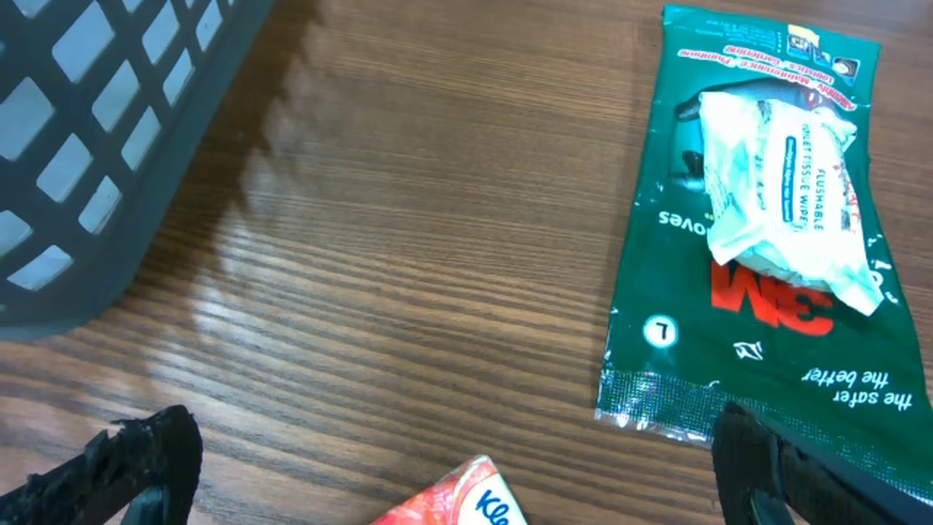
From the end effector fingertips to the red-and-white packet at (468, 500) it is 3.4 inches.
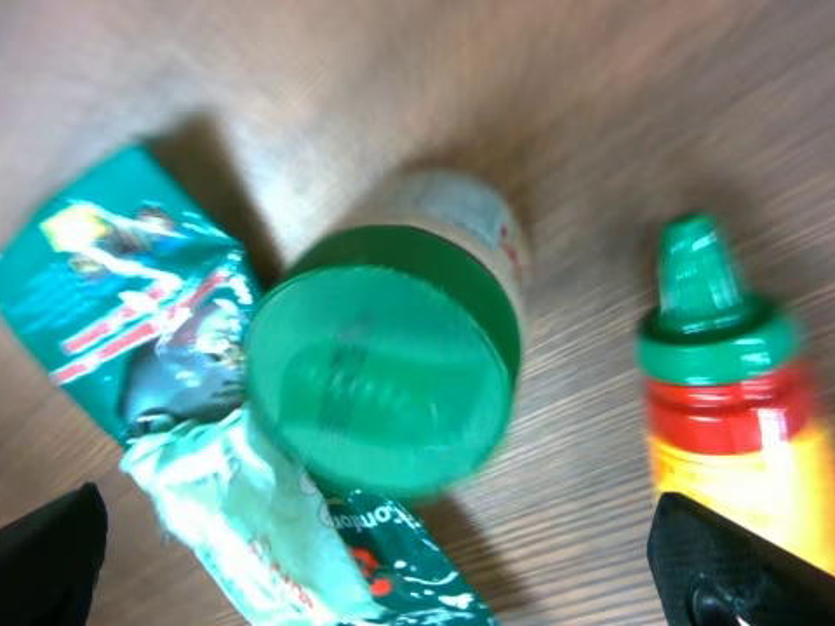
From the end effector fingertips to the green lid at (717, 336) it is 4.4 inches.
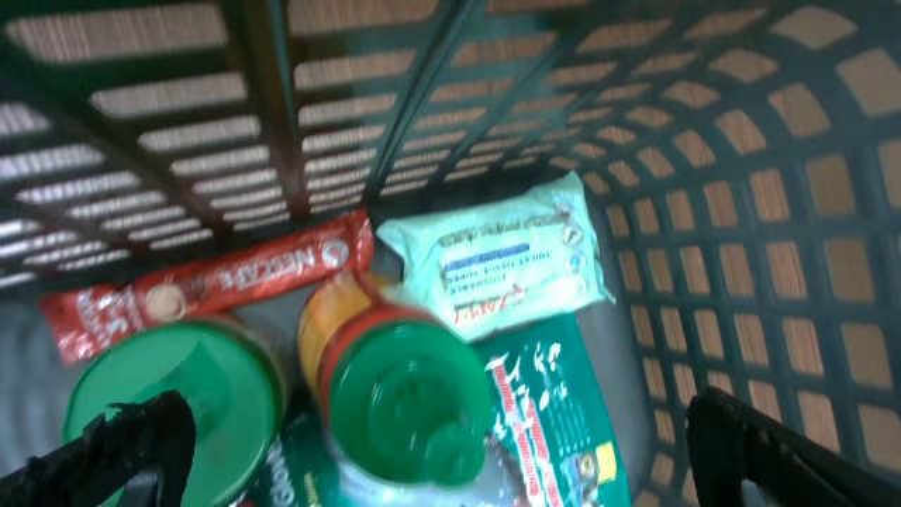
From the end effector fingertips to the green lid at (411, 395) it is 1.5 inches.
